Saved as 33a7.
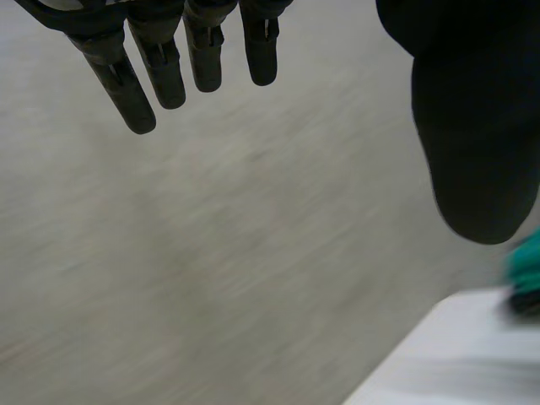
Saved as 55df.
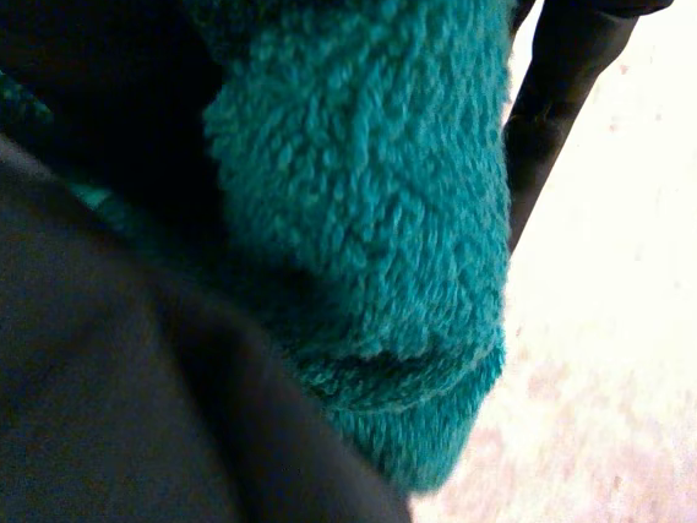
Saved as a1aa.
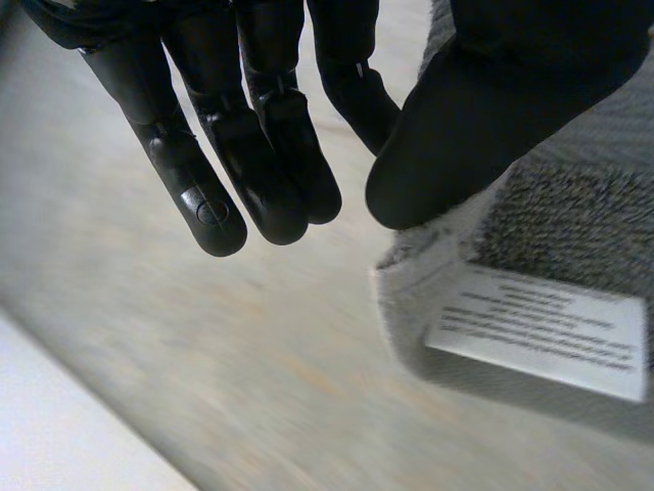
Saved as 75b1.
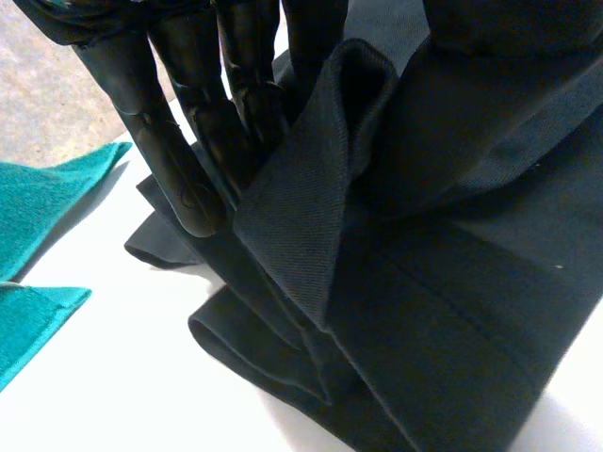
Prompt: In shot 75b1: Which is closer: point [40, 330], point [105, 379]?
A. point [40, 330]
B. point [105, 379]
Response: B

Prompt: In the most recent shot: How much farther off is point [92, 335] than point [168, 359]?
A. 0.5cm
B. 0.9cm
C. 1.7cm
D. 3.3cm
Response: D

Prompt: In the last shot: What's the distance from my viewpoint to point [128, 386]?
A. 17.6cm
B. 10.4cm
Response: A

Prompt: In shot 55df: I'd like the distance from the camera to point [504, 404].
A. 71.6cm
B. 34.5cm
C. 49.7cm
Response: C

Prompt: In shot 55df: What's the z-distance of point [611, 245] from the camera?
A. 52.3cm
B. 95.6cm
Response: A

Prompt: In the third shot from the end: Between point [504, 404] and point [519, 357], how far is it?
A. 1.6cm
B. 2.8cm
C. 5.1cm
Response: C

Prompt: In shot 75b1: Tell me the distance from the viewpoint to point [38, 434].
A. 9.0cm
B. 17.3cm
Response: B

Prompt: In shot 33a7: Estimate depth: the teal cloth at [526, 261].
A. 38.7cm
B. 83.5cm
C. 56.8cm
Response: C

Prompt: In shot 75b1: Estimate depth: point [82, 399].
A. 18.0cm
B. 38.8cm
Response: A

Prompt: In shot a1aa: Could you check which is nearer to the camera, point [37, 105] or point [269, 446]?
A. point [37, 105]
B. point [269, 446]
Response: B

